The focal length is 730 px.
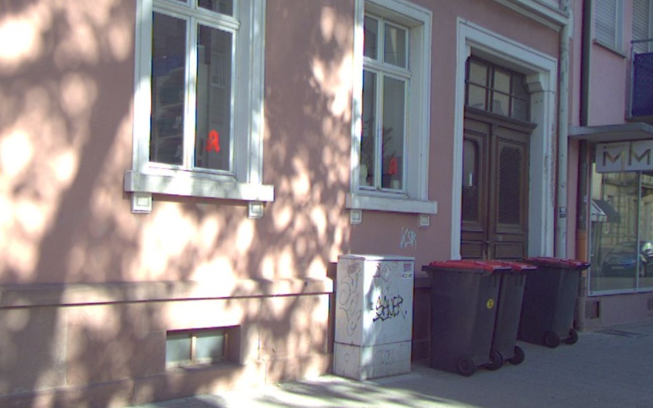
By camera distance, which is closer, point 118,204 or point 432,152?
point 118,204

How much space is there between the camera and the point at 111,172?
5.11 meters

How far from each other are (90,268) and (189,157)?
53.2 inches

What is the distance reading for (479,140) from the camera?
9.57m

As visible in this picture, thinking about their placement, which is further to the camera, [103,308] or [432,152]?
[432,152]

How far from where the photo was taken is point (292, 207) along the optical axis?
6.52 meters

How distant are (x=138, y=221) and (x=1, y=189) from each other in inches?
42.8

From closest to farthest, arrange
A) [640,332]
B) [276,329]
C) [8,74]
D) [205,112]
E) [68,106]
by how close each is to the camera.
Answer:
[8,74]
[68,106]
[276,329]
[205,112]
[640,332]

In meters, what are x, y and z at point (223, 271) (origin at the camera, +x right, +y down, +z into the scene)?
(-0.84, 0.52, 5.88)

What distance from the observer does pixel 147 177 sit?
207 inches

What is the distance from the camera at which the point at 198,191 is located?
5.64 m

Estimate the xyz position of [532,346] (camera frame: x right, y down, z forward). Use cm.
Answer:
(239, 163, 911)

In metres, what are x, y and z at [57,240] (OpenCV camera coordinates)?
(-1.81, 0.23, 4.75)

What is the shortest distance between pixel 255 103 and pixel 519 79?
5537mm

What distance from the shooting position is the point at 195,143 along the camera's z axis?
260 inches

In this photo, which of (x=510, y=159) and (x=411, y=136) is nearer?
(x=411, y=136)

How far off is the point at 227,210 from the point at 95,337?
155 centimetres

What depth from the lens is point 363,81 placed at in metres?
7.28

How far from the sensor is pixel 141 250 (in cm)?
528

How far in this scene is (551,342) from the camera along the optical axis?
9466 millimetres

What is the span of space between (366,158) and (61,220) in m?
4.00

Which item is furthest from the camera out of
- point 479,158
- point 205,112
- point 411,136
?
point 479,158

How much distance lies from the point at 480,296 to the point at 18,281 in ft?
14.6
